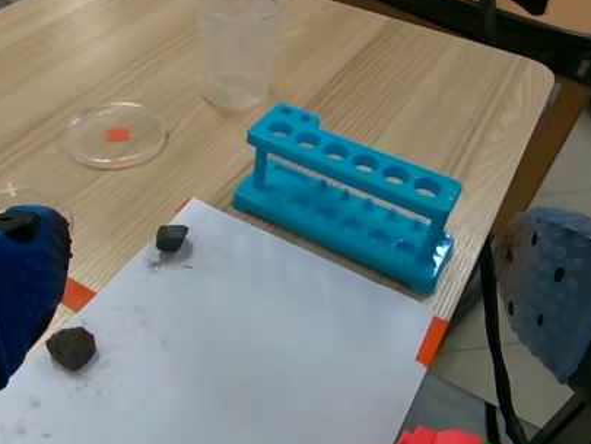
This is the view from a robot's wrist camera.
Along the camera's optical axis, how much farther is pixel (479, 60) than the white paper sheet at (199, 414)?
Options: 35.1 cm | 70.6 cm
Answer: 35.1 cm
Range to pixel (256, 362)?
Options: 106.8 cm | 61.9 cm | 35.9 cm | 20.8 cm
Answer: 35.9 cm
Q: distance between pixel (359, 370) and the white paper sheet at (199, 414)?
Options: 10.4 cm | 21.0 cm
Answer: 10.4 cm
